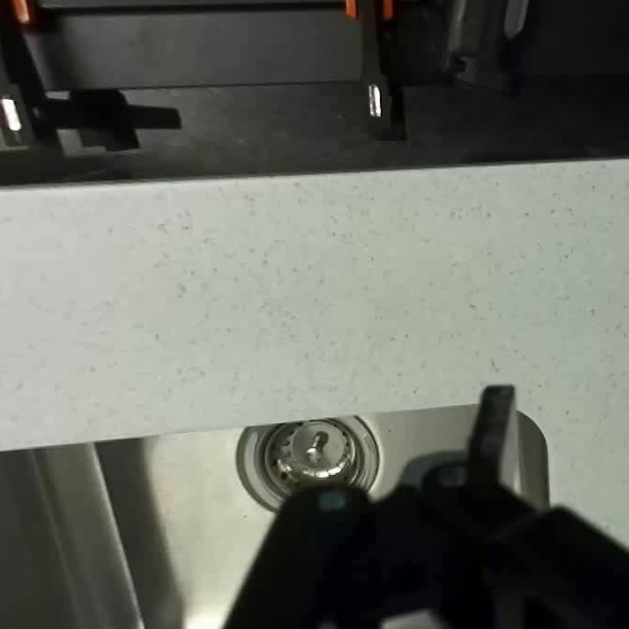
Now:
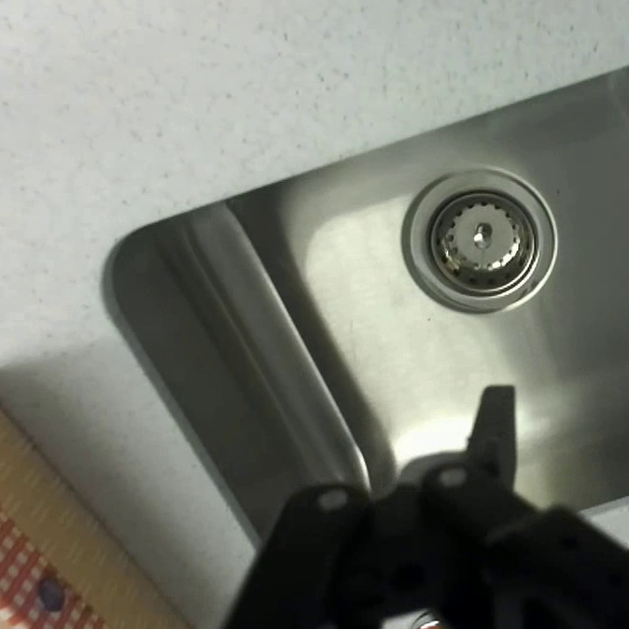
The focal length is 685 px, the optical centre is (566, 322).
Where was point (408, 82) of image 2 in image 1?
[255, 388]
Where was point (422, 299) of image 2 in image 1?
[244, 498]
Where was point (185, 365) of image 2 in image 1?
out of view
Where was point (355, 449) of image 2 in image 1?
[138, 621]
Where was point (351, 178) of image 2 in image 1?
hidden
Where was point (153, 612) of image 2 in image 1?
out of view
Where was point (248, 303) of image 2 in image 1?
[71, 481]
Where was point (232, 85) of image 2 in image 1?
[100, 362]
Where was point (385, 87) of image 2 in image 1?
[234, 387]
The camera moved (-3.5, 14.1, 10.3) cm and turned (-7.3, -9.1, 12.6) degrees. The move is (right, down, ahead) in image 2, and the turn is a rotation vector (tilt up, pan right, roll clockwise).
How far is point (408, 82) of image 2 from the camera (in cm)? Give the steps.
Same point in image 1: (255, 388)
Lens distortion: small
Without the rotation = (255, 388) rotated by (7.3, 9.1, -12.6) degrees = (391, 350)
Parallax in y = 350 - 82 = 268 px
Pixels from centre = 350 - 322 = 28 px
Depth = (focal length * move down - pixels from centre * move ahead) / parallax = (685 * 14.1 - 28 * 10.3) / 268 = (9658.5 - 288.4) / 268 = 9370.1 / 268 = 35.0 cm
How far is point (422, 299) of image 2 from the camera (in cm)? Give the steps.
Same point in image 1: (244, 498)
Lens distortion: small
Without the rotation = (244, 498) rotated by (7.3, 9.1, -12.6) degrees = (407, 450)
Parallax in y = 450 - 299 = 151 px
Pixels from centre = 450 - 322 = 128 px
Depth = (focal length * move down - pixels from centre * move ahead) / parallax = (685 * 14.1 - 128 * 10.3) / 151 = (9658.5 - 1318.4) / 151 = 8340.1 / 151 = 55.2 cm
